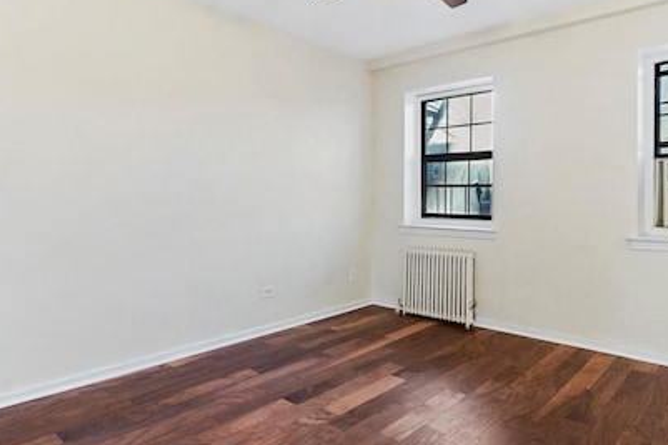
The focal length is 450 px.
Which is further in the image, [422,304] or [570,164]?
[422,304]

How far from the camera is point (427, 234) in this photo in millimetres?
4168

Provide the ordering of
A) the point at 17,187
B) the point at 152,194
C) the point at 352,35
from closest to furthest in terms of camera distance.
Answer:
1. the point at 17,187
2. the point at 152,194
3. the point at 352,35

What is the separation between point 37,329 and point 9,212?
0.67 m

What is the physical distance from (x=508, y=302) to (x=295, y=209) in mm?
1957

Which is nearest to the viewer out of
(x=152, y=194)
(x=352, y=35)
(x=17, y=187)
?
(x=17, y=187)

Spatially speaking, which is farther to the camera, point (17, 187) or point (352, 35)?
point (352, 35)

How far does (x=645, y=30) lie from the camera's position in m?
2.74

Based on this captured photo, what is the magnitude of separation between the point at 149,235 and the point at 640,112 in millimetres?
3429

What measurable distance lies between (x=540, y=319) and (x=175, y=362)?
2.68m

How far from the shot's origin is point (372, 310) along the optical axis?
4.39 metres

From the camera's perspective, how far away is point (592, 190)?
3.05 metres

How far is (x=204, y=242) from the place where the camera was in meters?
3.39

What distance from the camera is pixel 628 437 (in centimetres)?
200

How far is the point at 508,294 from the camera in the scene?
11.7ft

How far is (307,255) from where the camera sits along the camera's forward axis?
4.06 m

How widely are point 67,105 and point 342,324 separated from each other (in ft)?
8.38

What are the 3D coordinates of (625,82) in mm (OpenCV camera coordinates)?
(2030, -975, 2849)

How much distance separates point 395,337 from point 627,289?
5.68 ft

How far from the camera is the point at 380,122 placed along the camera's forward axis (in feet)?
14.8

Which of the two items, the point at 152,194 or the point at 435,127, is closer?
the point at 152,194

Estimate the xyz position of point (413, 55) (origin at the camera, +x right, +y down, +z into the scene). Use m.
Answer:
(0.76, -1.57, 4.06)

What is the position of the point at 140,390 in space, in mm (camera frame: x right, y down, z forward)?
(-1095, 964, 2797)
